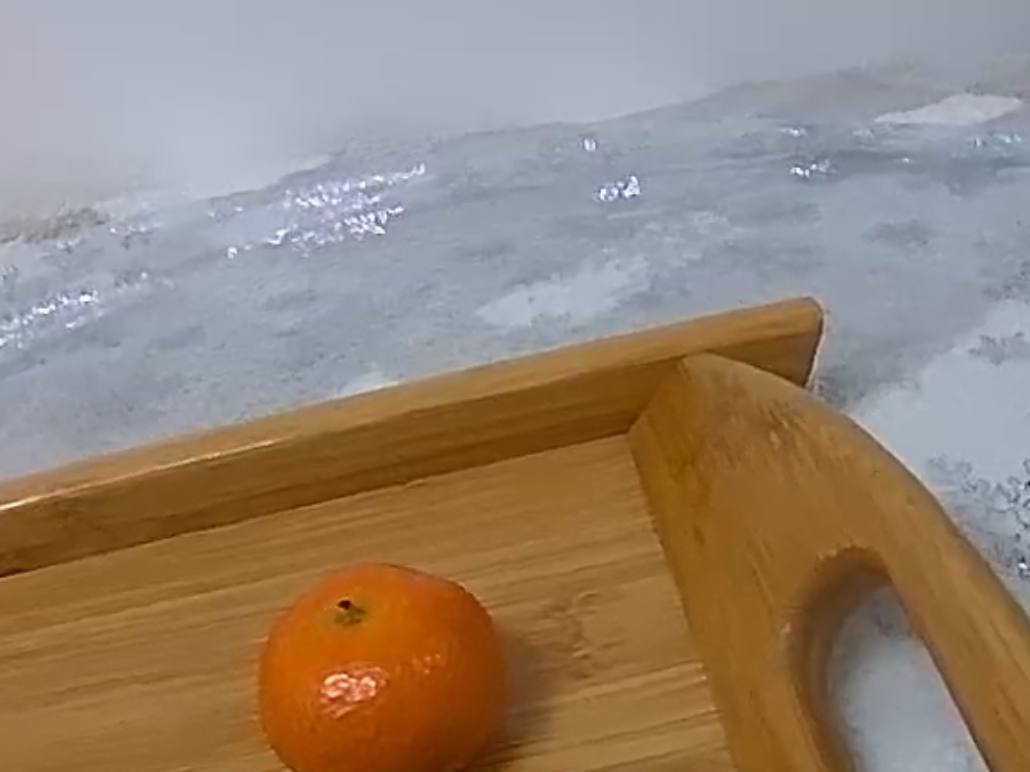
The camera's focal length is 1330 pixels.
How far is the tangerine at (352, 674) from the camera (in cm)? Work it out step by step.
Actual span: about 3.7 cm
Opposite edges: (262, 649), (500, 717)
Span in the image = sqrt((500 - 262)^2 + (717 - 649)^2) = 248 px
Depth = focal length * actual span / span in the image = 1330 * 3.7 / 248 = 19.8 cm
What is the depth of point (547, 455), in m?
0.263
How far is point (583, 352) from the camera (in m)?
0.263
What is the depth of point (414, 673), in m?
0.185
